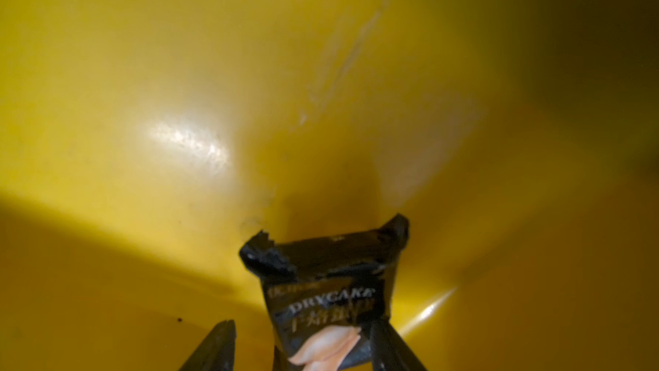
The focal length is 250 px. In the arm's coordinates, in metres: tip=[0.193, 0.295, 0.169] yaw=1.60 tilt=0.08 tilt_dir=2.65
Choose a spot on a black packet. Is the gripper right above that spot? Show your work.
Black packet: pixel (325, 339)
Going straight down, the gripper lands at: (305, 334)
Offset right in the image ≈ 0.007 m
Offset up in the image ≈ -0.001 m
Image right, in the arm's axes = (cos(yaw), sin(yaw)) = (cos(1.60), sin(1.60)) = (-0.029, 1.000)
Image up, in the arm's axes = (-sin(yaw), cos(yaw)) = (-1.000, -0.029)
Move = offset right × image right + offset up × image up = 0.007 × (-0.029, 1.000) + (-0.001) × (-1.000, -0.029) = (0.001, 0.007) m
New position = tip + move = (0.193, 0.295) + (0.001, 0.007) = (0.194, 0.302) m
Length of the move = √(0.001² + 0.007²) = 0.007 m
Lined up (within 0.02 m)? 0.007 < 0.02, so yes
